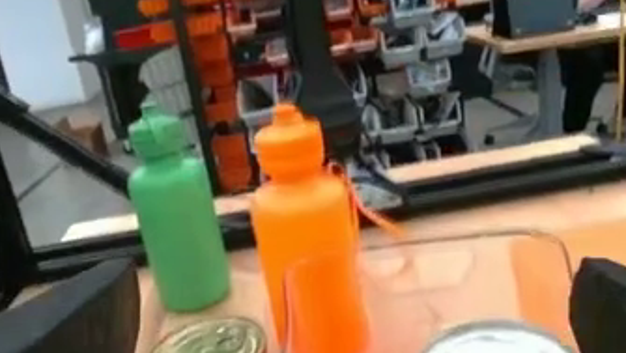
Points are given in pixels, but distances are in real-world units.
Input: Any idea how far the spot at (398, 94) is from the spot at (228, 241)?
Output: 1.70 metres
Input: Okay, the spot at (228, 241) versus the spot at (47, 64): which one's closer to the camera?
Output: the spot at (228, 241)
Input: Can you tell how far the spot at (398, 94) is from the camera?
Output: 2.28 metres
Input: How much more depth does the spot at (200, 40) have than the spot at (583, 340)?
Output: 2.47 metres
Input: Could you figure out which of the spot at (6, 247) and the spot at (342, 55) is farther away?
Output: the spot at (342, 55)
Input: Estimate how far the spot at (342, 55) lies from the spot at (200, 40) in the physical scene.
Output: 0.72 metres
